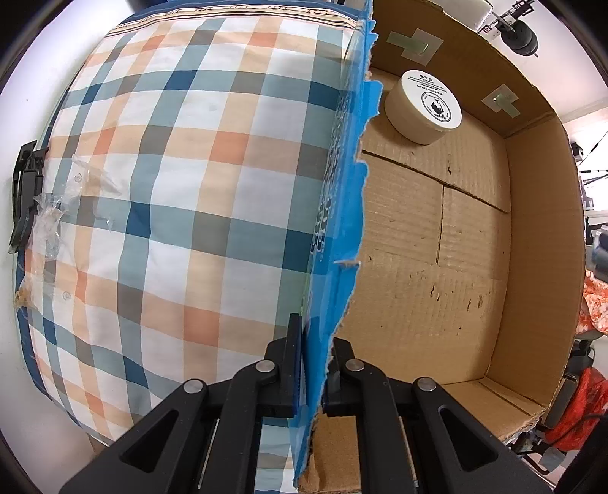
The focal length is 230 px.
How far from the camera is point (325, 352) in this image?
68mm

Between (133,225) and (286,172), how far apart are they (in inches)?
5.61

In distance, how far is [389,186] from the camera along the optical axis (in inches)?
7.39

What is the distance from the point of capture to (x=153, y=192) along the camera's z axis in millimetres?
163

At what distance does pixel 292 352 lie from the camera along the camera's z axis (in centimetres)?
8.4

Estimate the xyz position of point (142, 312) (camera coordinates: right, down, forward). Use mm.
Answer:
(-143, 48, 163)

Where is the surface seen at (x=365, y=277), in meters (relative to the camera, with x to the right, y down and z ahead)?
(0.048, 0.016, 0.183)

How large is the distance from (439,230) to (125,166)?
1.002 feet

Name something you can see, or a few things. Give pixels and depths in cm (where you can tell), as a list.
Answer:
- black clip (25,198)
- plaid bedding (171,190): 16.5 cm
- open cardboard box (437,243): 19.6 cm
- round cream jar (424,106): 14.9 cm

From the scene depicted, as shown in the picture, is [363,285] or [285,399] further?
[363,285]

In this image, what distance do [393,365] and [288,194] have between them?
17.6cm

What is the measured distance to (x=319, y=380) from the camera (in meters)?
0.069

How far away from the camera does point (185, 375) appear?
0.168 metres

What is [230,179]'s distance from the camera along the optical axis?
172 mm

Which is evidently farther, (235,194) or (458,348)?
(458,348)

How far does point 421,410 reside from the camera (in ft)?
0.169

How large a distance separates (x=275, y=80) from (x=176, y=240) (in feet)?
0.571

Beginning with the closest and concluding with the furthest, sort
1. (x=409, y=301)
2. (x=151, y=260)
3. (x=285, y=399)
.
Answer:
1. (x=285, y=399)
2. (x=151, y=260)
3. (x=409, y=301)
